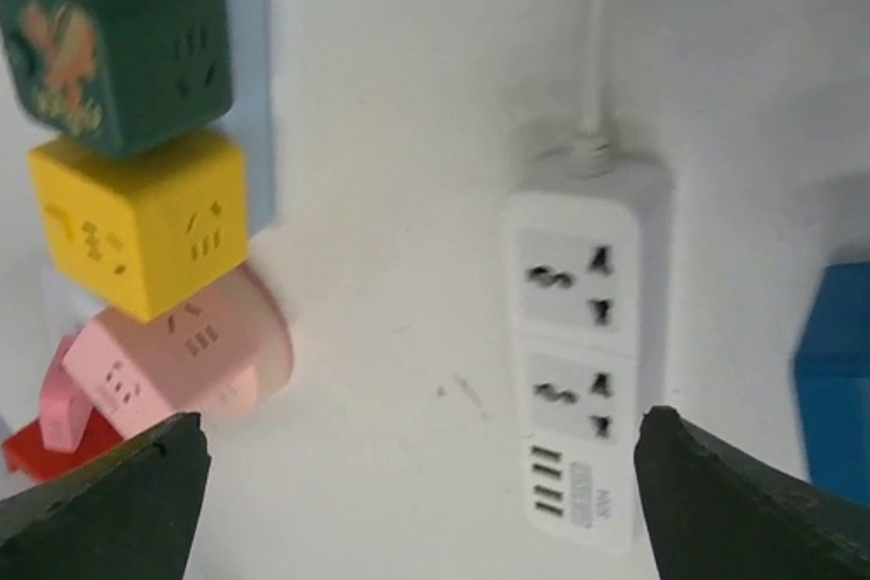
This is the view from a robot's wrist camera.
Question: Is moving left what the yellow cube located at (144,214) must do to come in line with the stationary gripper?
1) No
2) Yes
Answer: 1

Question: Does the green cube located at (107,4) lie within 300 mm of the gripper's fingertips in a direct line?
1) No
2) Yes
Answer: 2

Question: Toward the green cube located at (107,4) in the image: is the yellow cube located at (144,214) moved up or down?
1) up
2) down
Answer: 1

